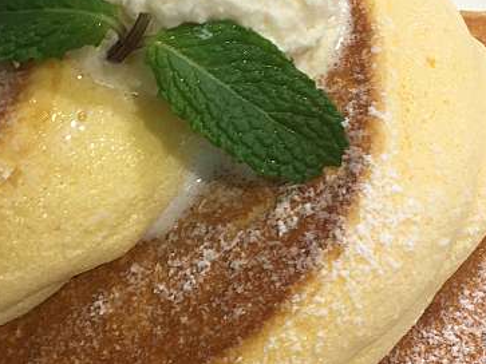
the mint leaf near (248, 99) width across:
0.020 metres.
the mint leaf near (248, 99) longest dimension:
0.040 metres.
